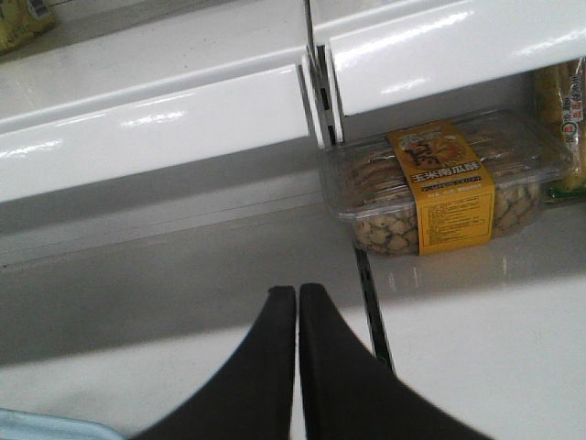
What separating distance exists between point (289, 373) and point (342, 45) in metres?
0.122

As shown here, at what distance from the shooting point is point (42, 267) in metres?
0.667

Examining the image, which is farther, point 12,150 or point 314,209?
point 314,209

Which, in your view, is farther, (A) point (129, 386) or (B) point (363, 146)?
(B) point (363, 146)

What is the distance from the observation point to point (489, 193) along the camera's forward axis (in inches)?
16.51

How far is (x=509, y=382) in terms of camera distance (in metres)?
0.351

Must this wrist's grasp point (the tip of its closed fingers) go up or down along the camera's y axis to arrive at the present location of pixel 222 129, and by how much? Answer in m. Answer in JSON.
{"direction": "up", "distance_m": 0.060}

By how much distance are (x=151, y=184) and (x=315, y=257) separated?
0.807 ft

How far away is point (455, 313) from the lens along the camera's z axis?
416 millimetres

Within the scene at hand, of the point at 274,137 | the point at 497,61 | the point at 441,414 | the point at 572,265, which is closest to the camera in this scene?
the point at 441,414

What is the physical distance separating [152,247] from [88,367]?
19.0cm

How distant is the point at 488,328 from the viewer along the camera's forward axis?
1.296ft

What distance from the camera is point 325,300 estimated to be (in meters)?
0.106

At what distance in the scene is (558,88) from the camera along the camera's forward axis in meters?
0.468

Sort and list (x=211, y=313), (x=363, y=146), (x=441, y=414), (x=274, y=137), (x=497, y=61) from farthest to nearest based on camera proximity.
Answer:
1. (x=363, y=146)
2. (x=211, y=313)
3. (x=274, y=137)
4. (x=497, y=61)
5. (x=441, y=414)

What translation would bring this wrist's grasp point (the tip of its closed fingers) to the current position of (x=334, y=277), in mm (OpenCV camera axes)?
(45, 52, 380)

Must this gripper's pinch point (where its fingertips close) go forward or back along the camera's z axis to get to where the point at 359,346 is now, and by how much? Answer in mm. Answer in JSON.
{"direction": "back", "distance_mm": 34}

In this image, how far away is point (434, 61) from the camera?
0.529ft

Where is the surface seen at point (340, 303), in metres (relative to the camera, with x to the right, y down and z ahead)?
(0.047, 0.104, 0.466)

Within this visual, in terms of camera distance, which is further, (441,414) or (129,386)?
(129,386)

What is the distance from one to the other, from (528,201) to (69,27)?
48.2cm

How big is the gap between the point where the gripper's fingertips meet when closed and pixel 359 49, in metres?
0.098

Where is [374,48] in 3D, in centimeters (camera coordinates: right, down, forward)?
(2.8, -5.5, 16.2)

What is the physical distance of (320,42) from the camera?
6.66 inches

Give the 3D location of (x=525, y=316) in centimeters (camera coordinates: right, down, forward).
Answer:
(20.1, 9.9, 39.6)

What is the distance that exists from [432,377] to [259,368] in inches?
13.27

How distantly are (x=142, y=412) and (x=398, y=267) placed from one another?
28.8cm
